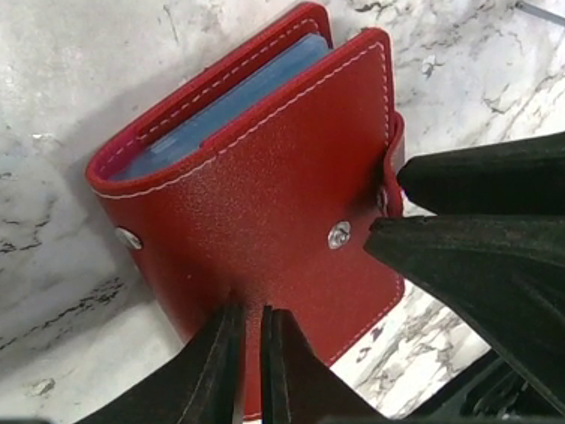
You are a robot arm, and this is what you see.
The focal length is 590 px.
How far off is the spot at (532,57) from whoever took this picture in inches? Digits only.
Answer: 10.0
Report the depth value at the spot at (45,69). Use inches. Digits only.
Answer: 4.3
The spot at (493,141) is how far from the camera in inches? Digits only.
Answer: 10.4
